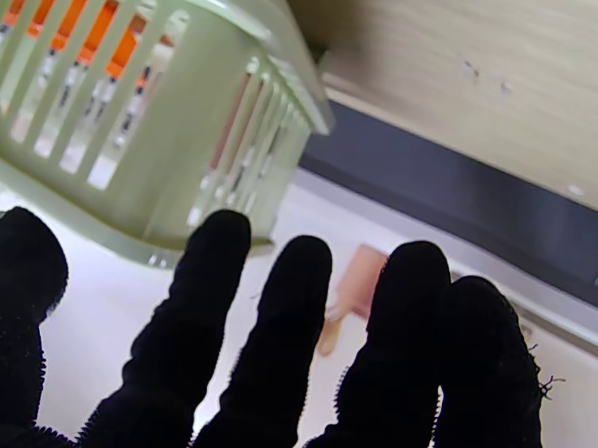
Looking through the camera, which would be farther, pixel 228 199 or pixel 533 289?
pixel 533 289

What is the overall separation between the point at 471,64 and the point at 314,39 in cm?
13.8

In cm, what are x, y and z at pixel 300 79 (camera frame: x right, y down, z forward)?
(-0.1, -9.1, 28.6)

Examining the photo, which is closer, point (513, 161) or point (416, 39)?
point (416, 39)

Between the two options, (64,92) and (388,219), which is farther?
(388,219)

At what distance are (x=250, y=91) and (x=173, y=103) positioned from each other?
5.7 centimetres

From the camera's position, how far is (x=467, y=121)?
1.404 feet

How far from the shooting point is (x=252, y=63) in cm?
24.4

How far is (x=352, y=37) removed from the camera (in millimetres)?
358

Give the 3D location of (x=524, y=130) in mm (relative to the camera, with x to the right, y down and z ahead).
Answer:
(175, -73, 391)

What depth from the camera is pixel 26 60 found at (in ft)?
0.74

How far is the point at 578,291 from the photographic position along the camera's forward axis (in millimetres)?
537

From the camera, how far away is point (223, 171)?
27.5 centimetres

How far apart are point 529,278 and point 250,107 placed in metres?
0.42

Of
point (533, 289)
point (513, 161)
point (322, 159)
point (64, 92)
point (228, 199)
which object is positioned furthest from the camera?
point (322, 159)

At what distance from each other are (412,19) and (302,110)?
0.10 m

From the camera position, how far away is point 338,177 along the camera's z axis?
0.62 metres

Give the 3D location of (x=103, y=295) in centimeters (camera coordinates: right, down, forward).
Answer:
(-33.4, 12.2, 69.5)

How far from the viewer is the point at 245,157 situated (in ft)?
1.02

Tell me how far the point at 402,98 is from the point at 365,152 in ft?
0.54

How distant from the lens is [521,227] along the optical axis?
551 mm

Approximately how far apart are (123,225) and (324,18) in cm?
23.1

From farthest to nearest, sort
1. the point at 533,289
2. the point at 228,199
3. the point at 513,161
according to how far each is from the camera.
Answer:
the point at 533,289
the point at 513,161
the point at 228,199
